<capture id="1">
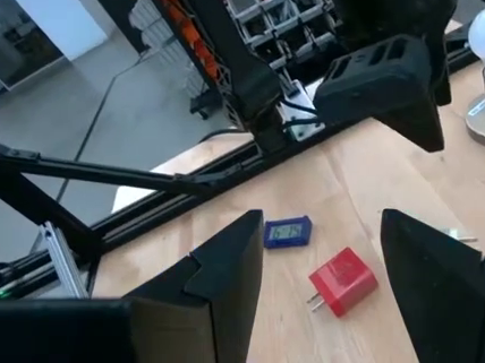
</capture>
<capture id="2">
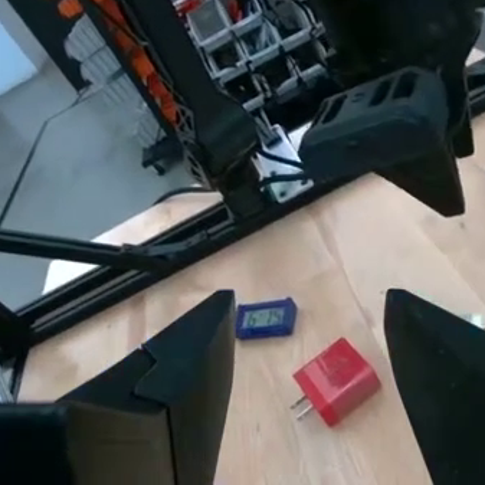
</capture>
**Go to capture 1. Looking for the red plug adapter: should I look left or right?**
right

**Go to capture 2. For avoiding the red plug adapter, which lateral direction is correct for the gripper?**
left

